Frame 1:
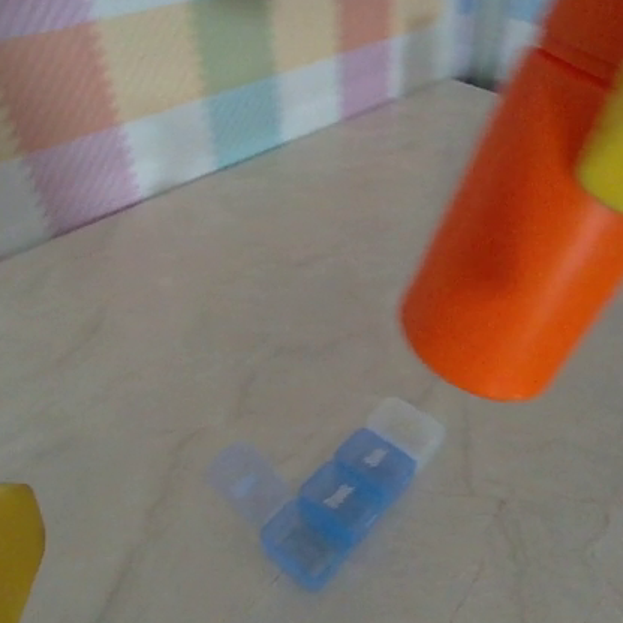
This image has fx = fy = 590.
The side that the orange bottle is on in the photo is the right.
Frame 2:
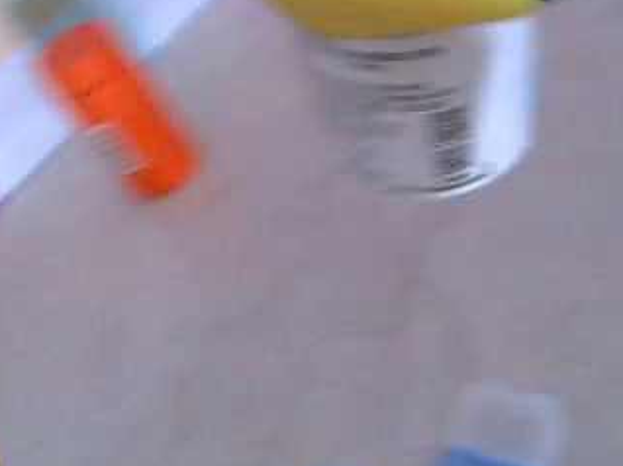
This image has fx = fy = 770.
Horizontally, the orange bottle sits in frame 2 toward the left.
